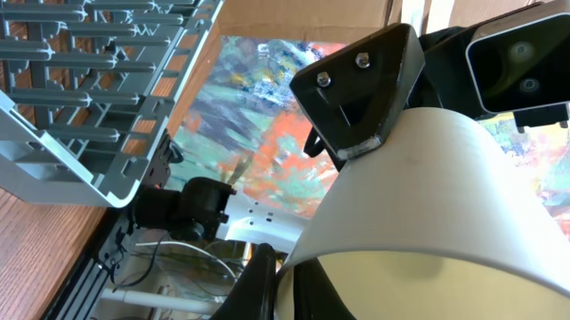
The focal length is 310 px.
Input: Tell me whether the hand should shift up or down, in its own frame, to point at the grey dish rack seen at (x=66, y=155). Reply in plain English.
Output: Move the gripper down.
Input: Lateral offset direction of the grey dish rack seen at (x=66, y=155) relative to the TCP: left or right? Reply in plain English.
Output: Should be left.
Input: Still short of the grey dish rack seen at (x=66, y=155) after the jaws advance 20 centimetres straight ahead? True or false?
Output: false
